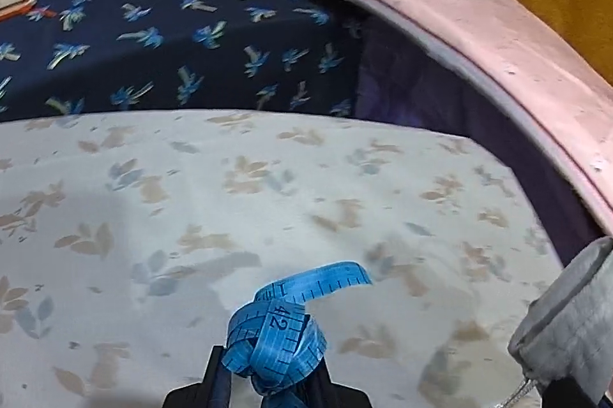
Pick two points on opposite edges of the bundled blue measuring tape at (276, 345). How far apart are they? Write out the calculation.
Physical size ≈ 2.8 cm
Edge pixels: (232, 317), (322, 356)
Size in pixels = √((322 - 232)² + (356 - 317)²) = 98 px
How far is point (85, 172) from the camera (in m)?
0.225
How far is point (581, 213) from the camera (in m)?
0.401
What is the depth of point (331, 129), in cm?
28.5
